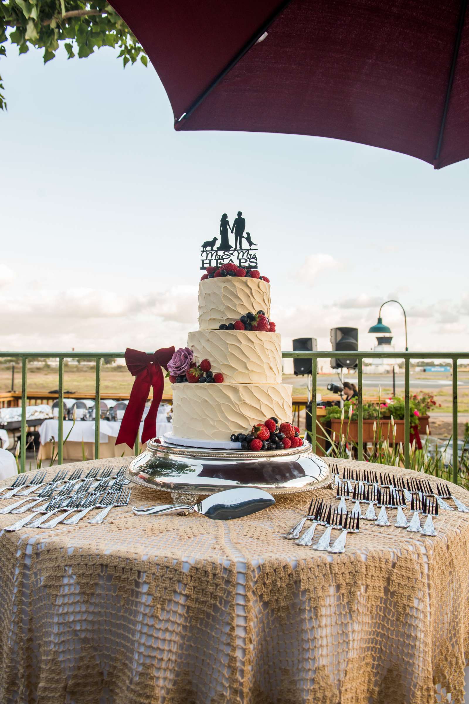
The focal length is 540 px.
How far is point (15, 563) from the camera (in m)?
0.85
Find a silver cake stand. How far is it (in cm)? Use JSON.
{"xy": [226, 470], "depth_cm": 108.1}
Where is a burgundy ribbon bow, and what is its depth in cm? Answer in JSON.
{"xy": [141, 393], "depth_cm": 156.5}
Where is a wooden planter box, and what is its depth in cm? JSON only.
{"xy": [370, 431], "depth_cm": 434.7}
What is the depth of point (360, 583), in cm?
80.5
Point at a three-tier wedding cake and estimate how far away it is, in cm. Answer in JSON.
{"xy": [230, 363], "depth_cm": 128.5}
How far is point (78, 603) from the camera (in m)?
0.81
